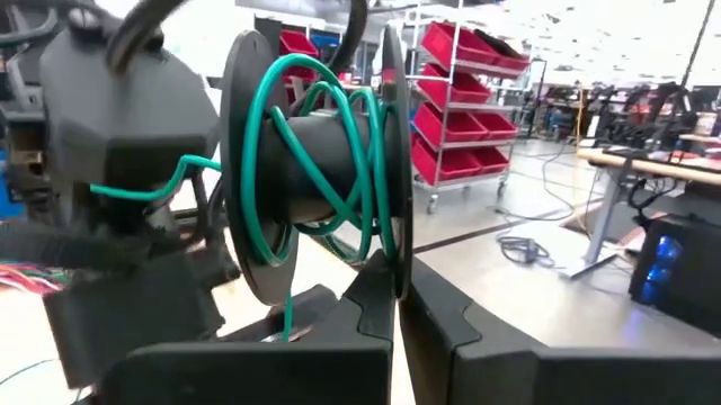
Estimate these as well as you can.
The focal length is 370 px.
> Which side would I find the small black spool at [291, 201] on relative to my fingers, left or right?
Left
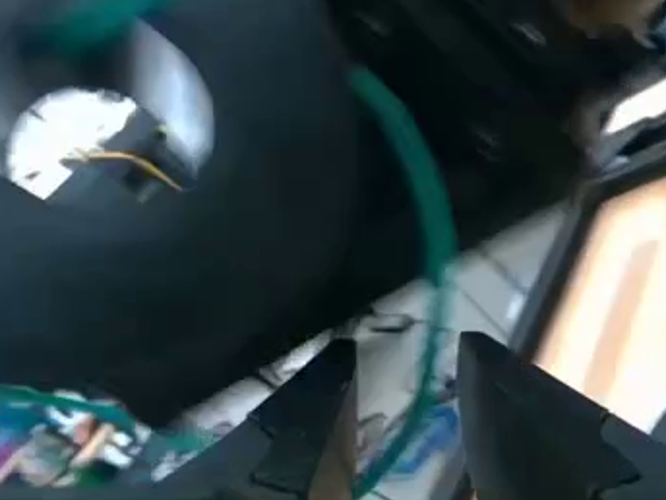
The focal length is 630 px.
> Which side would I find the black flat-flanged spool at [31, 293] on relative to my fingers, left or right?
Left
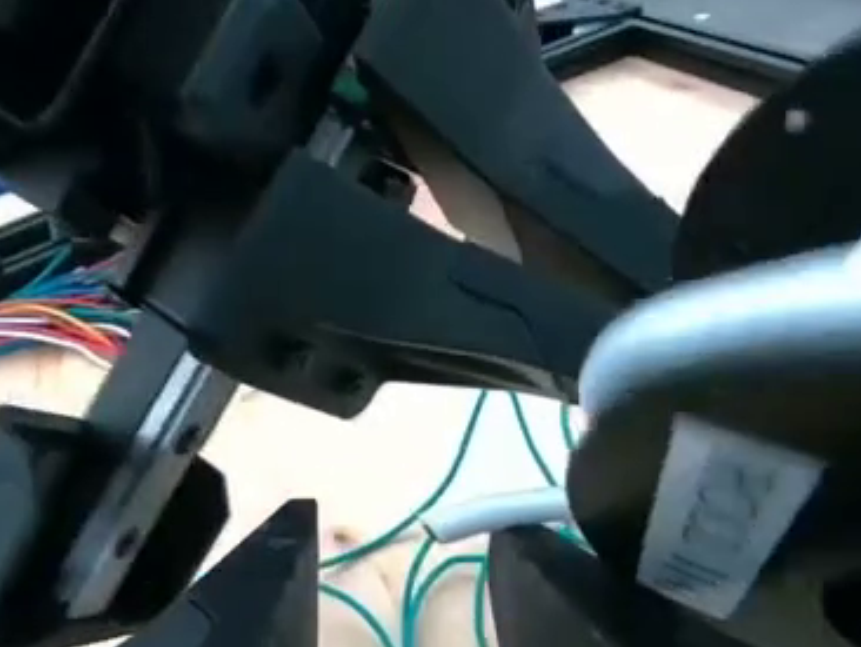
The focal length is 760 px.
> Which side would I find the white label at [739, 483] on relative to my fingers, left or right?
Right
